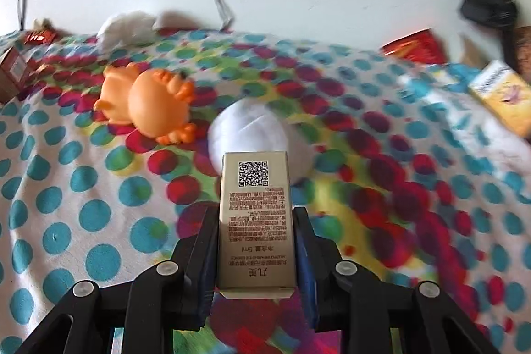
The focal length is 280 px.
(1) Which horizontal direction in the frame leads the white rolled sock to the white wad?
Solution: left
(2) What vertical direction in the picture is the white wad from the white rolled sock, up or down?
Solution: up
(3) To end up at the white rolled sock, should the orange toy be nudged left or right?
Solution: right
